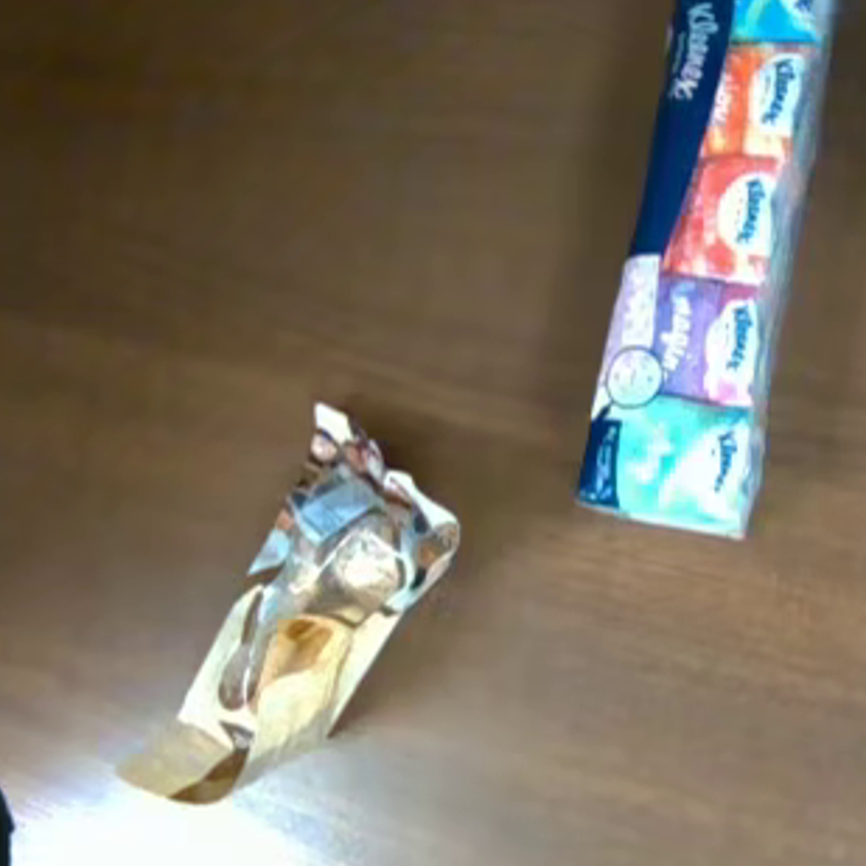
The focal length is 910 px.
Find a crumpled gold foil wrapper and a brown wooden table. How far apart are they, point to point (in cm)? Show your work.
Crumpled gold foil wrapper: pixel (301, 643), depth ≈ 43.9 cm
Brown wooden table: pixel (830, 749), depth ≈ 41.6 cm
Difference across the image ≈ 25.3 cm
Depth difference = 43.9 − 41.6 = 2.3 cm
Total distance = √(difference across the image² + depth difference²) = √(25.3² + 2.3²) = 25.4 cm
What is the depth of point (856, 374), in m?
0.430
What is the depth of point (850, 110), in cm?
44.4
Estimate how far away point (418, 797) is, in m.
0.462
